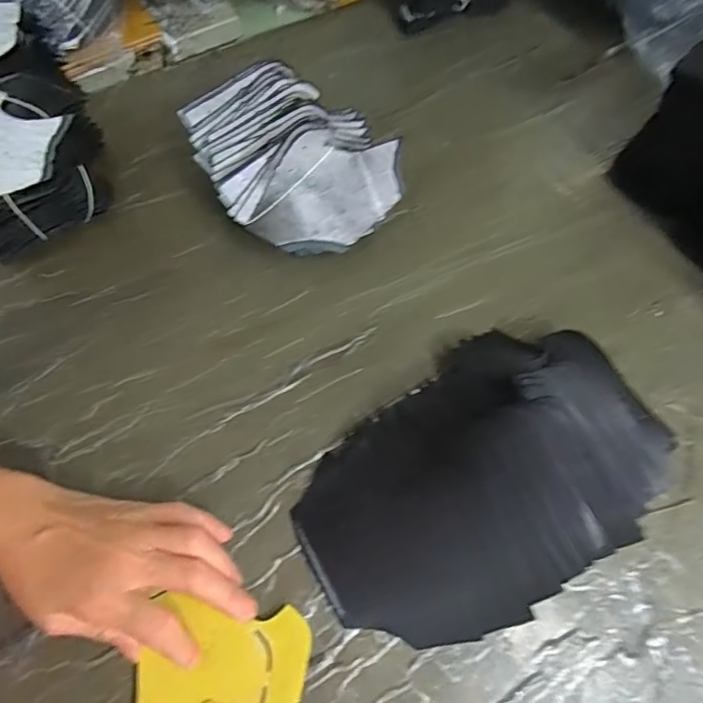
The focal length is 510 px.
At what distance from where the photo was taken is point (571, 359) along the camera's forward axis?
39.8cm

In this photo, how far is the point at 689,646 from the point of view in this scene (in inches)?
14.54

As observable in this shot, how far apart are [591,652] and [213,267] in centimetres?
38.7

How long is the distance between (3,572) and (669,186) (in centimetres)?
63.0

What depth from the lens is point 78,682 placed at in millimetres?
312

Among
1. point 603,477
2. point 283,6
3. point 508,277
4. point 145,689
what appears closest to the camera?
point 145,689

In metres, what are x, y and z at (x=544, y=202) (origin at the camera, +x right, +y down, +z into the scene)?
(0.188, -0.151, 0.507)

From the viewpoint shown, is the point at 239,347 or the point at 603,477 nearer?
the point at 603,477

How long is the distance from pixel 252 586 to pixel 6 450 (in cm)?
19.9

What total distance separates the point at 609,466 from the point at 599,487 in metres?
0.01

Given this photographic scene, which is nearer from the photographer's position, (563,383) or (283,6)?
(563,383)

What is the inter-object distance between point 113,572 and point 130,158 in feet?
1.21

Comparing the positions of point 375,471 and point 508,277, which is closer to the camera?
point 375,471

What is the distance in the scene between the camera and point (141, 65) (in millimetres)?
552

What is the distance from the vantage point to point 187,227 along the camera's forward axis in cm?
44.6

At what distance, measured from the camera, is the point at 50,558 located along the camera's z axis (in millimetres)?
297

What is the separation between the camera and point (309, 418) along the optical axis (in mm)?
397

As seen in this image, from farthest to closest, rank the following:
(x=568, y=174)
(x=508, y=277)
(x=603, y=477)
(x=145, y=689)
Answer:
1. (x=568, y=174)
2. (x=508, y=277)
3. (x=603, y=477)
4. (x=145, y=689)

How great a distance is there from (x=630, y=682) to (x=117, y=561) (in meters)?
0.32

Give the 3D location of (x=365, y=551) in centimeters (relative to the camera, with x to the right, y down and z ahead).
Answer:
(0.6, 12.8, 35.3)

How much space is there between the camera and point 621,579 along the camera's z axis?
381mm

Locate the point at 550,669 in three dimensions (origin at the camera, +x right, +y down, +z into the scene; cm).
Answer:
(12.1, 19.5, 35.3)

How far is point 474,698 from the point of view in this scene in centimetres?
34.0
